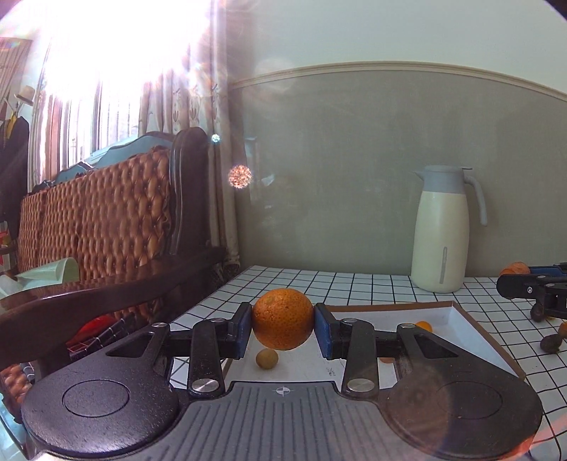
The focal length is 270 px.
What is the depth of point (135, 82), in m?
0.911
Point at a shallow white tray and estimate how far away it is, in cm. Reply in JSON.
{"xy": [302, 364], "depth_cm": 32.7}
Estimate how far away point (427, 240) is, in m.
0.505
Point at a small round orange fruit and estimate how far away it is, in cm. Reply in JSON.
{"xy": [282, 316], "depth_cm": 13.1}
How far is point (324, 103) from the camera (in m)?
0.637
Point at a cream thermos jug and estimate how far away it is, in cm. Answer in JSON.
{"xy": [442, 225], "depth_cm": 47.9}
